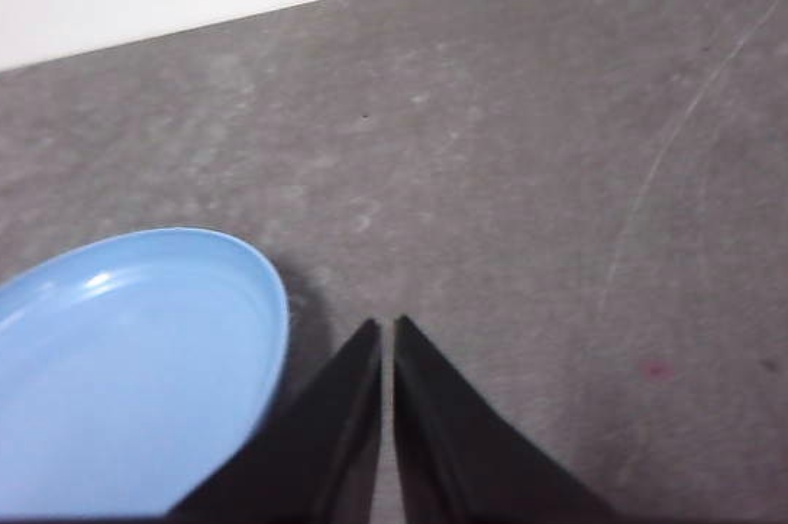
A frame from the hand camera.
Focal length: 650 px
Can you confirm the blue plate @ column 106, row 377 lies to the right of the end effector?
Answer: no
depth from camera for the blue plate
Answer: The camera is 301 mm from the blue plate.
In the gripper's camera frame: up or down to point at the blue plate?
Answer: Move down in the image.
